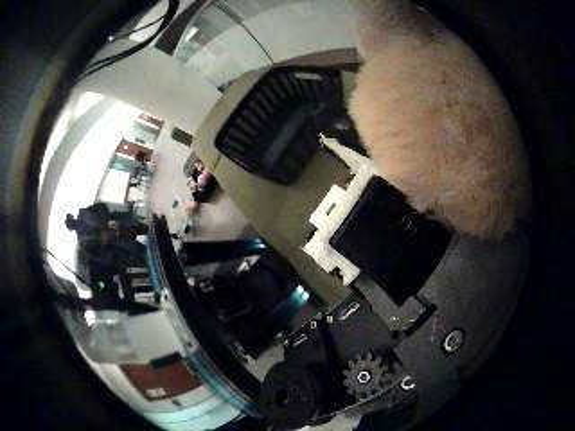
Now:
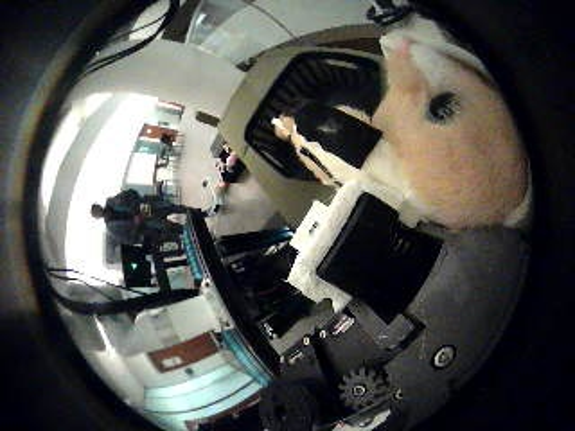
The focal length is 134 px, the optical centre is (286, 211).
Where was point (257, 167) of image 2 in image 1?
[228, 176]
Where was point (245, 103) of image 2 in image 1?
[219, 119]
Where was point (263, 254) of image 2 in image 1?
[234, 272]
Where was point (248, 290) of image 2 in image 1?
[219, 311]
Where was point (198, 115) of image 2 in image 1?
[174, 132]
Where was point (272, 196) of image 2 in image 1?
[243, 209]
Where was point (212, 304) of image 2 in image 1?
[173, 322]
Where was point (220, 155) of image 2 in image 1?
[192, 174]
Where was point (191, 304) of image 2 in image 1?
[149, 320]
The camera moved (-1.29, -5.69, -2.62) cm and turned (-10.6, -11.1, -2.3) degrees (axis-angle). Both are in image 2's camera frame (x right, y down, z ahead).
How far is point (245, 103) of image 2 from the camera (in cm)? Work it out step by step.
Match in image 1: (219, 119)
Lens distortion: too large to triangulate
Depth by eye ≈ 67.0 cm
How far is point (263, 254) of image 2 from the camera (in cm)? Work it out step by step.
Match in image 1: (234, 272)
Lens distortion: too large to triangulate
Depth by eye ≈ 71.4 cm
